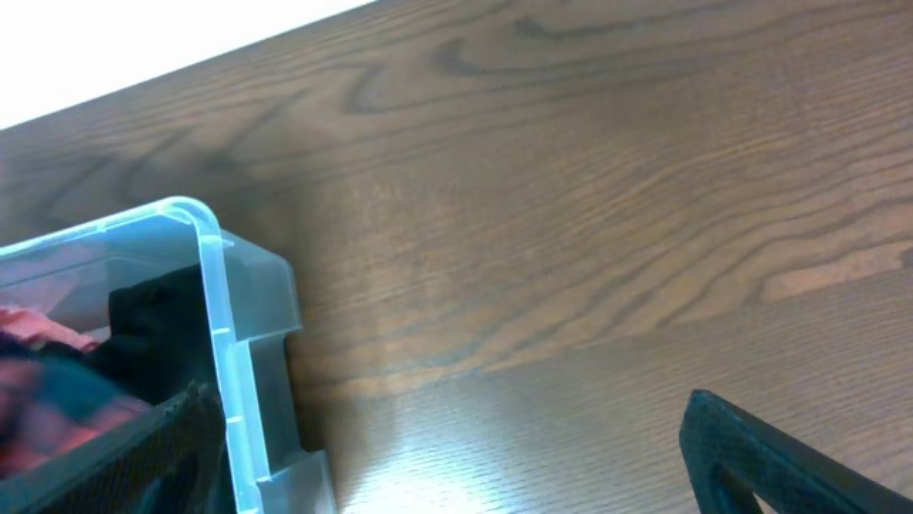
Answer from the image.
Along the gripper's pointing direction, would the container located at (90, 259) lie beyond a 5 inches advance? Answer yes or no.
yes
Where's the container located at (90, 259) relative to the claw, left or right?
left
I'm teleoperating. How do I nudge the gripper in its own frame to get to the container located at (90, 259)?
left: 9.7 inches; down: 2.4 inches; forward: 8.2 inches
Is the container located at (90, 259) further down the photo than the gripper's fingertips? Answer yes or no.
no
